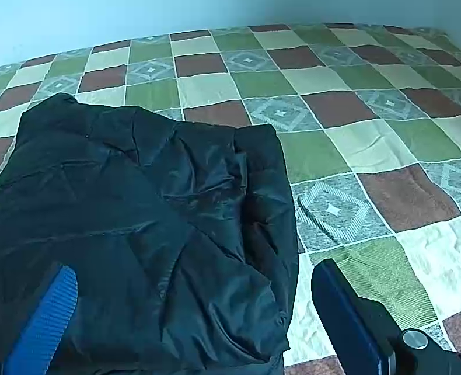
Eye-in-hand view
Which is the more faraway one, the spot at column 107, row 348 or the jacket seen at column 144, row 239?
jacket seen at column 144, row 239
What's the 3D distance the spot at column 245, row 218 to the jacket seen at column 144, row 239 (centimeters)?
8.5
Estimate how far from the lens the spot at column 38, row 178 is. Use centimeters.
28.9
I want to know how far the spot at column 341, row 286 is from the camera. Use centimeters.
9.7
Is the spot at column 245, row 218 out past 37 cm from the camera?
No.
